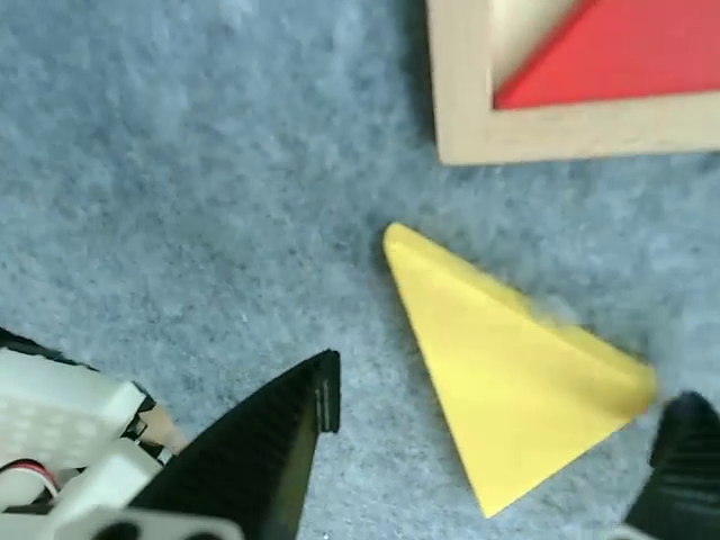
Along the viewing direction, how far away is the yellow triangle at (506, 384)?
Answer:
13.2 centimetres
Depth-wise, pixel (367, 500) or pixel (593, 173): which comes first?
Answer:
Pixel (593, 173)
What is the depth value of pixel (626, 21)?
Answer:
8.2 centimetres
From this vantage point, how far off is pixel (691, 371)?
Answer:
12.4 centimetres
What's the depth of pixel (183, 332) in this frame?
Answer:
14.5 centimetres
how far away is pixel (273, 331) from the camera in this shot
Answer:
14.0 centimetres
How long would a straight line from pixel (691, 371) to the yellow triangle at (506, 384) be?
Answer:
4.4 centimetres
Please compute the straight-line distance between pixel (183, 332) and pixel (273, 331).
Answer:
2.7 centimetres
